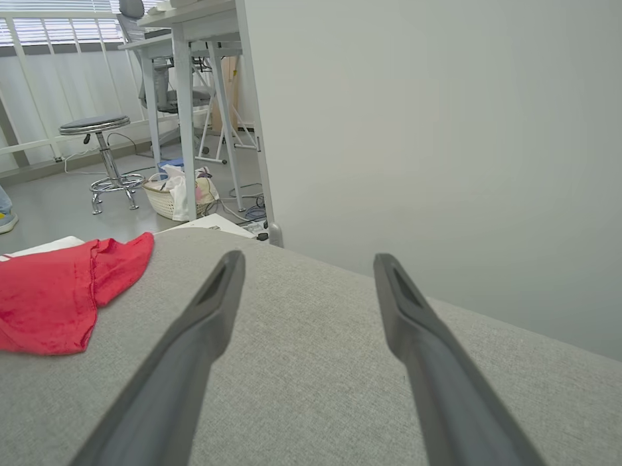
Which is farther away in this picture, the point at [472, 126] or the surface at [186, 391]?
Answer:
point at [472, 126]
I want to know how far the surface at [259, 435] is from the point at [472, 126]. I need it in cm.
Answer:
43.3
Find the distance between the surface at [259, 416] and the camera. I need it in cm.
Answer:
22.8
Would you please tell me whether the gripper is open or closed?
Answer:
It is open.
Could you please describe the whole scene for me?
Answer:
Two dark gripper fingers reach over a grey, textured surface, with a piece of red fabric lying on the left and a large, plain pale panel standing on the right. In the background on the left there are a round stool on casters, a white table, an office chair and a basket on the floor. A white railing and window blinds can be seen behind them, and part of a shoe shows at the left edge.
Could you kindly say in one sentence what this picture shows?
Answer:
The picture shows a gripper's view across a grey surface with a red cloth on it, beside a tall pale panel, with a room containing a stool and furniture behind.
By what amount is the point at [39, 299] deeper than the surface at [259, 435], in cm?
Answer:
12.0
